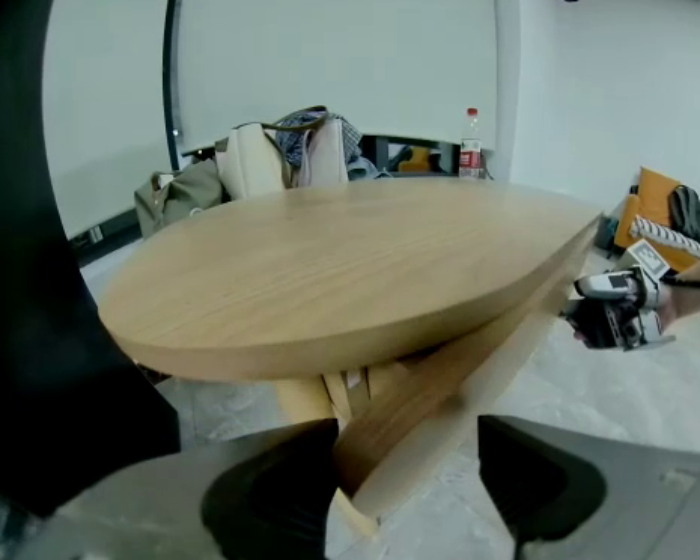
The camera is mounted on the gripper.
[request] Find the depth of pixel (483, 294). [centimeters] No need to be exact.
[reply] 7 cm.
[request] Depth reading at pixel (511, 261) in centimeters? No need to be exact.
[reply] Its depth is about 9 cm.
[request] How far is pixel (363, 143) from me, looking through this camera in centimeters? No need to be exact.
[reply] That's 102 cm.
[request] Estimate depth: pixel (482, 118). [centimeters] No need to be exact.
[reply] Roughly 114 cm.
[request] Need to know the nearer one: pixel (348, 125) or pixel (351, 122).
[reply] The closer one is pixel (348, 125).
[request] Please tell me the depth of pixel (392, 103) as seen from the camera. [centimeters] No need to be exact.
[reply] I'd estimate 92 cm.
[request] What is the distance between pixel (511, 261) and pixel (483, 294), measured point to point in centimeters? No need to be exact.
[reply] About 4 cm apart.
